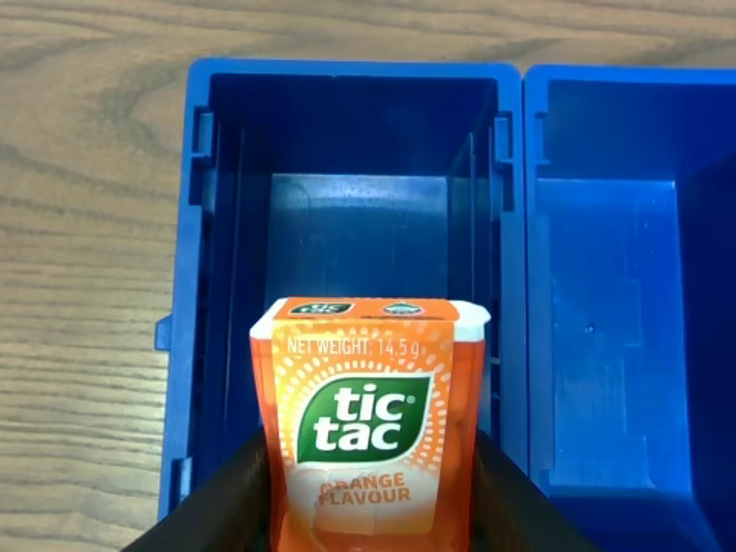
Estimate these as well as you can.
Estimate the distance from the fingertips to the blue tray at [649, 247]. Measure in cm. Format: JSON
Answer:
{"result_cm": 17.7}
